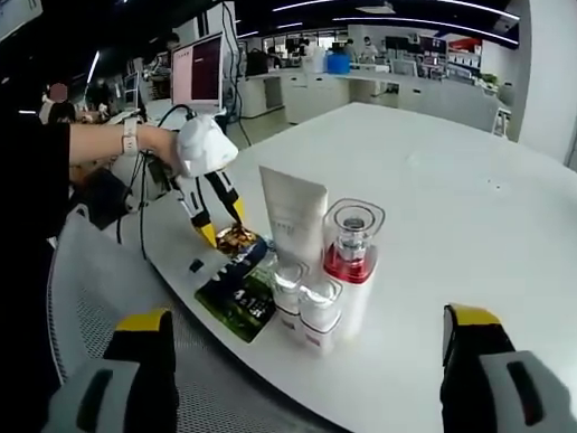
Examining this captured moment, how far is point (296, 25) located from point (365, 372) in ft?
19.672

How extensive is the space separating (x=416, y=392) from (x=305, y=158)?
557 mm

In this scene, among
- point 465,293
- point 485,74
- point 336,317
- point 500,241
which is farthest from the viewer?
point 485,74

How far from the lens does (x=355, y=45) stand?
13.156 feet

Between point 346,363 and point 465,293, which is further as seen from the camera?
point 465,293

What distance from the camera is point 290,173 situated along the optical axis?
54.3 centimetres

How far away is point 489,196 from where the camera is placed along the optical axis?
1.281 feet

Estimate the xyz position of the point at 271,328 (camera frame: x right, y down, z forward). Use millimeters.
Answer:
(-22, 132, 257)

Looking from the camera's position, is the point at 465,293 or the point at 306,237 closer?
the point at 306,237

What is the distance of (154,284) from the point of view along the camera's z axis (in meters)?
0.329

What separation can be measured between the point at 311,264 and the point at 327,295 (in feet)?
0.099

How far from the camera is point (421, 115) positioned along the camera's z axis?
0.884 m

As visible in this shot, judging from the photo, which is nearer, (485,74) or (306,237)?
(306,237)

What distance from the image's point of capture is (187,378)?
0.215 metres

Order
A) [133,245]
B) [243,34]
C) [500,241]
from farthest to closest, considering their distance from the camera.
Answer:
[243,34] > [133,245] > [500,241]

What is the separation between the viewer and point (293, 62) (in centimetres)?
357.1

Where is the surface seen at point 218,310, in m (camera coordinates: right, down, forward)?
(-0.093, 0.122, 0.282)

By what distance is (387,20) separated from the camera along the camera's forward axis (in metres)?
3.428

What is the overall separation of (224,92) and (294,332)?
1.996ft

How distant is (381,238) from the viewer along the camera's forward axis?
351mm

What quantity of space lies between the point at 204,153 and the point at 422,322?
0.334 metres

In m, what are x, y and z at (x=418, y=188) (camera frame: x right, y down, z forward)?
(0.276, -0.058, 0.445)

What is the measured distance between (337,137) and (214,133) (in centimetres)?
52.2
